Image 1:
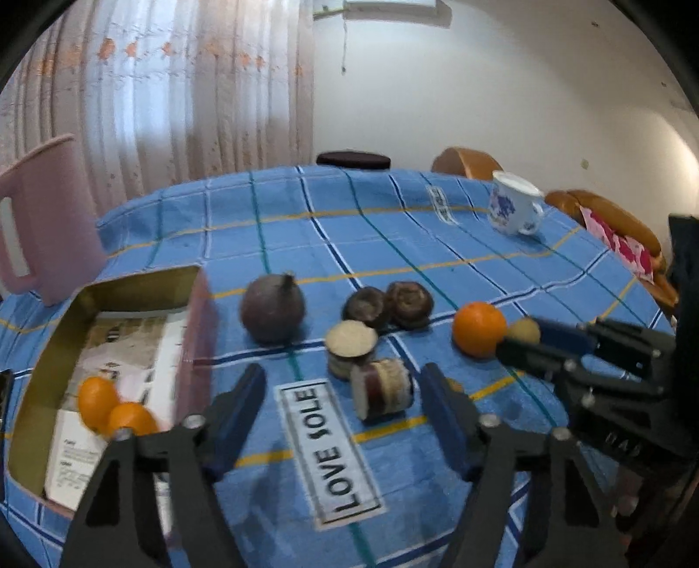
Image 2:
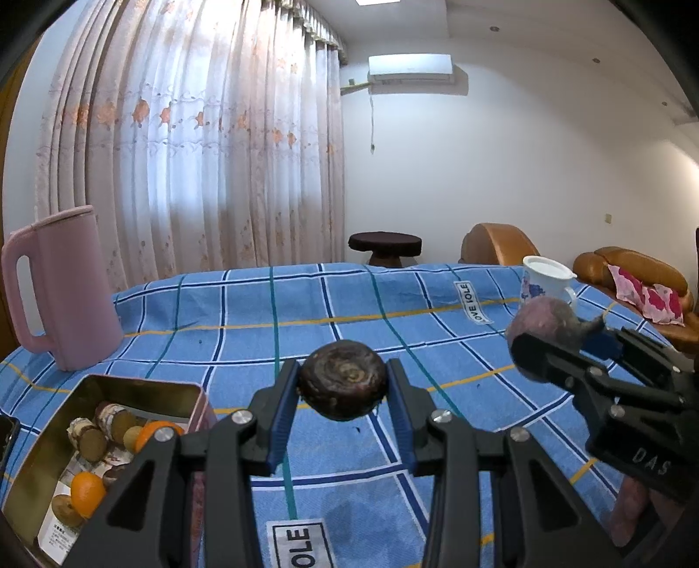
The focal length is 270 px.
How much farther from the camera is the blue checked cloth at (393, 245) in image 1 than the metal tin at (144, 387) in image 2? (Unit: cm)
15.2cm

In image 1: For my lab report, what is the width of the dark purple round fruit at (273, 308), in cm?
4.7cm

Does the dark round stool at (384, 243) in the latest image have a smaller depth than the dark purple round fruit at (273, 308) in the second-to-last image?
no

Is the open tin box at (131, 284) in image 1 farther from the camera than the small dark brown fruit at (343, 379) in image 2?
yes

